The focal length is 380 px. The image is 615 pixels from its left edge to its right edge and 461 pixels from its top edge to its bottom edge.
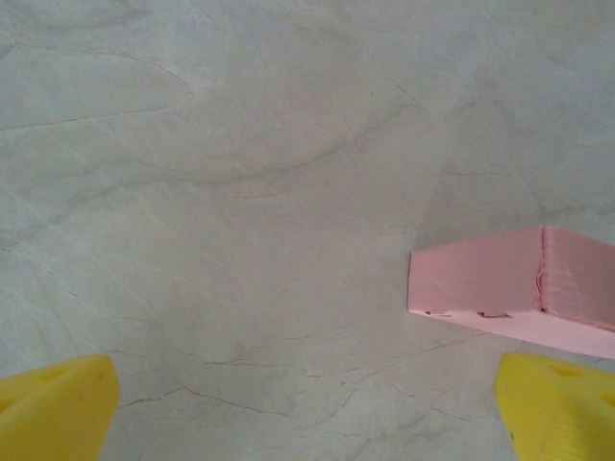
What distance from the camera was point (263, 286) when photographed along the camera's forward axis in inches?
8.93

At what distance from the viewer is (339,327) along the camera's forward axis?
0.236 m

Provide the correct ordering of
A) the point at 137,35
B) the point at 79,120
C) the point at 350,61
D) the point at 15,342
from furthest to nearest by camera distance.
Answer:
1. the point at 350,61
2. the point at 137,35
3. the point at 79,120
4. the point at 15,342

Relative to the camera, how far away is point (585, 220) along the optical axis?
1.069ft

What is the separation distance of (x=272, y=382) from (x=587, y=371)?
0.167m

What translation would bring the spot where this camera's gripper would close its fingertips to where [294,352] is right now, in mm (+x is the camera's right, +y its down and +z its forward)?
(-5, 37, 131)

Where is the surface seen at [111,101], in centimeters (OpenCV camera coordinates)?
(-11.4, -7.8, 22.4)

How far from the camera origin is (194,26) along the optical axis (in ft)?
0.829

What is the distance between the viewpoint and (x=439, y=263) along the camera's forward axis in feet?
0.747

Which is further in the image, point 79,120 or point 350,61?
point 350,61

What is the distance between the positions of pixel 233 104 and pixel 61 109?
3.91 inches

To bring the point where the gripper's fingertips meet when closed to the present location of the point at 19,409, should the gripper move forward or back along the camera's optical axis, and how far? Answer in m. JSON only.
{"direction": "back", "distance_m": 0.027}

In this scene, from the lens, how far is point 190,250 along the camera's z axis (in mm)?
219

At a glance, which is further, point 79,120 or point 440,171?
point 440,171

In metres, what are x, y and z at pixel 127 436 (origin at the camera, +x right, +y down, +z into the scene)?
(-0.088, 0.103, 0.188)

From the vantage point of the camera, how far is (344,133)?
269mm

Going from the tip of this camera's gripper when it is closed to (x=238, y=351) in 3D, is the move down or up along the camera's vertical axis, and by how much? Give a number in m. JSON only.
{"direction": "down", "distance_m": 0.033}

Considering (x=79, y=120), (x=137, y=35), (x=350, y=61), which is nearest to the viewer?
(x=79, y=120)

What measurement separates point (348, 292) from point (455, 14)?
0.897 ft

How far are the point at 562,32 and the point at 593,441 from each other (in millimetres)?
447

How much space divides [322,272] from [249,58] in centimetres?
15.5

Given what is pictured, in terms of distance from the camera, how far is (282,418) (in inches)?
8.38

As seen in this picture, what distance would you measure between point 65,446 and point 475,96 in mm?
349

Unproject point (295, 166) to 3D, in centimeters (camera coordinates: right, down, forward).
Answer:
(-0.4, -4.3, 25.2)

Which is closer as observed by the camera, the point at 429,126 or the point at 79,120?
the point at 79,120

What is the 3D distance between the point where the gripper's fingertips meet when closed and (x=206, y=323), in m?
0.132

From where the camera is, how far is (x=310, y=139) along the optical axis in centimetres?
26.0
